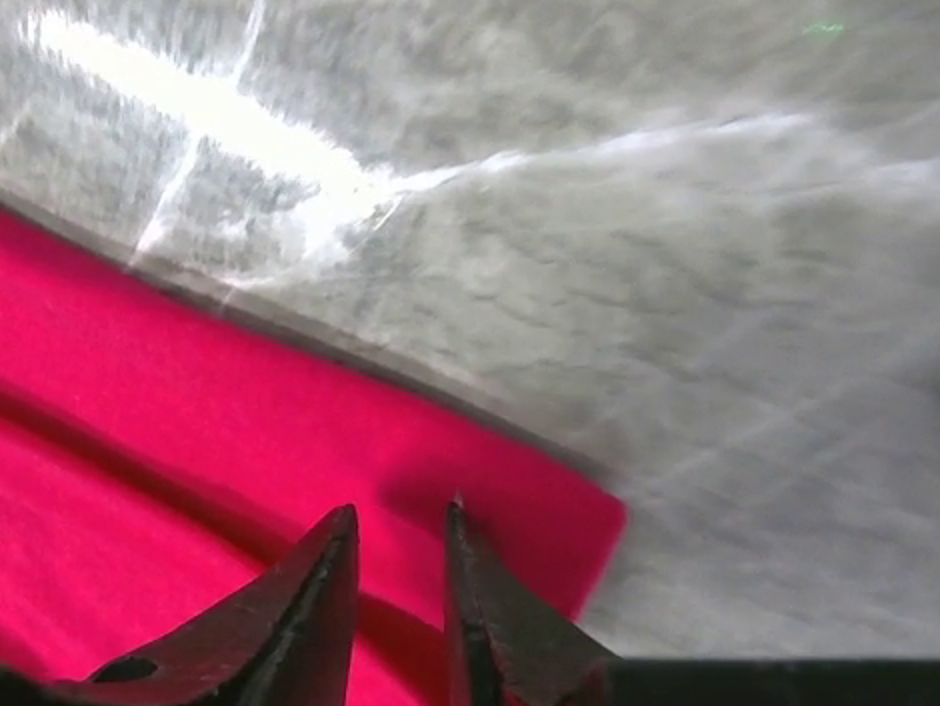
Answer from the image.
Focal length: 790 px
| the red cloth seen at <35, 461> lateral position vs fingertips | 9.2 cm to the left. |
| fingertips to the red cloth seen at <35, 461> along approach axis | 3.5 cm. |
